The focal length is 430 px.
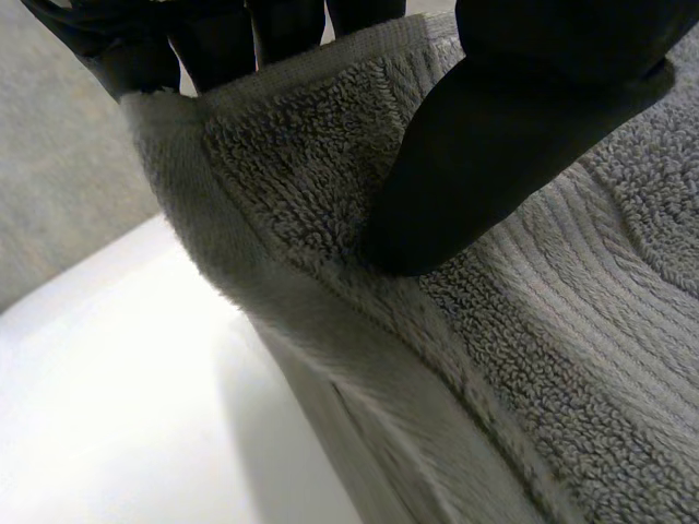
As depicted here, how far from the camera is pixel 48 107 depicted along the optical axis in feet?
1.60

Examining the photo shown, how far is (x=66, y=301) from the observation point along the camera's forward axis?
451 mm

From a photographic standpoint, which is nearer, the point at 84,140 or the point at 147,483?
the point at 147,483

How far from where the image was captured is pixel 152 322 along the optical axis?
31.5 cm

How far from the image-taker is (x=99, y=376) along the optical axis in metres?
0.29

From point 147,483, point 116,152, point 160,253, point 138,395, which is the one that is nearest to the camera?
point 147,483

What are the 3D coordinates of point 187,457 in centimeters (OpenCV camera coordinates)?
(-7.4, 8.8, 19.4)

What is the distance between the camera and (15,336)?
43.3 centimetres

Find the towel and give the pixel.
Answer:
[568, 361]

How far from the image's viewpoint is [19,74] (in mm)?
467

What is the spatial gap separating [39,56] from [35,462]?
0.44 m

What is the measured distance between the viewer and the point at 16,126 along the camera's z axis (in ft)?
1.58

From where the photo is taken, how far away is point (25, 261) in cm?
52.9

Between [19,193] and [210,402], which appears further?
[19,193]

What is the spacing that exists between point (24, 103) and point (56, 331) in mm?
274

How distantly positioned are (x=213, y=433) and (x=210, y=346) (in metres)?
0.07

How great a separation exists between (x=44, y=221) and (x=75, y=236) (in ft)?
0.12

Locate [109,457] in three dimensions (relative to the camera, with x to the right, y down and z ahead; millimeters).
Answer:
(-123, 98, 216)
